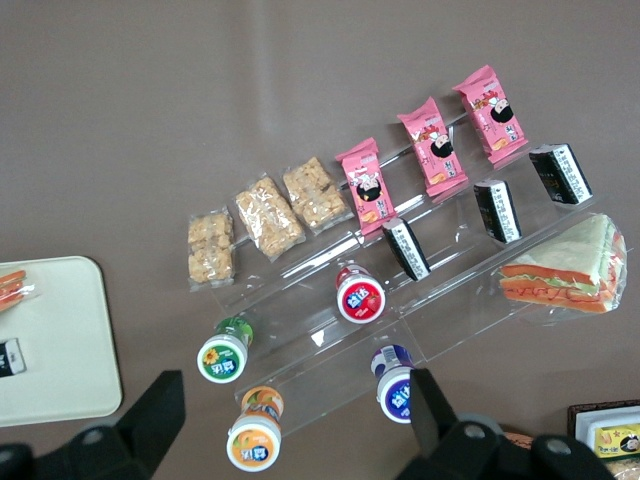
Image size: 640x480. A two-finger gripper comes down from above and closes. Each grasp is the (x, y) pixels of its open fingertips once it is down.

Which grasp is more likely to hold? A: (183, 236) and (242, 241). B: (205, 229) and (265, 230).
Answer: A

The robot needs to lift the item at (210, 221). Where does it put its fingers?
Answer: [[183, 253], [241, 245]]

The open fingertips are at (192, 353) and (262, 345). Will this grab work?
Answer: Yes

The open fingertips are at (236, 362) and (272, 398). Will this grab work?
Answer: No

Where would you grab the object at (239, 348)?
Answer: [[199, 336], [254, 365]]

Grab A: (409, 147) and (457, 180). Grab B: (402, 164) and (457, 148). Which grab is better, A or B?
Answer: B

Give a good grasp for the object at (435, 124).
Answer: [[403, 164], [456, 146]]

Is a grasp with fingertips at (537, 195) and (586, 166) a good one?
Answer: Yes

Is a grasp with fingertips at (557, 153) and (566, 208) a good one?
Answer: No

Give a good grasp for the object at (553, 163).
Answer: [[535, 192], [582, 158]]

